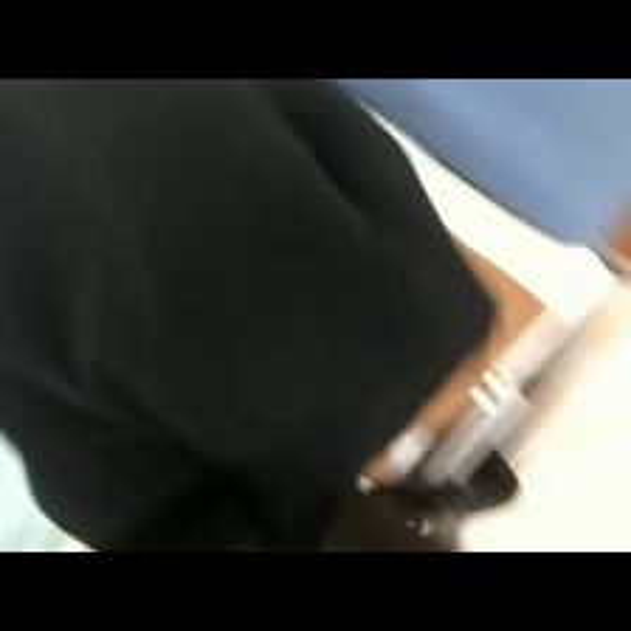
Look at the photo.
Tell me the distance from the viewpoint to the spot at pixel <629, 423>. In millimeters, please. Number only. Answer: 488
